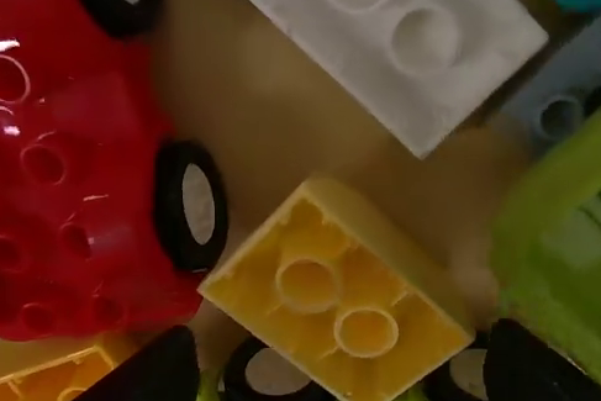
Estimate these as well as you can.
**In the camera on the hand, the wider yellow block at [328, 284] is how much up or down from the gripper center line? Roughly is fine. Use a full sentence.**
The TCP, moving up or down in the tool frame to center on the wider yellow block at [328, 284], needs to go 11 mm up.

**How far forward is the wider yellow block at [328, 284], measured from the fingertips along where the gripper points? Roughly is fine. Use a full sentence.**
In the pointing direction, the distance still to close between the jaws and the wider yellow block at [328, 284] is 6 mm.

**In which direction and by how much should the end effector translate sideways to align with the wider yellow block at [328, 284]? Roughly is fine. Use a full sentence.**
Laterally, the wider yellow block at [328, 284] lies away from the gripper tips by 3 mm to the left.

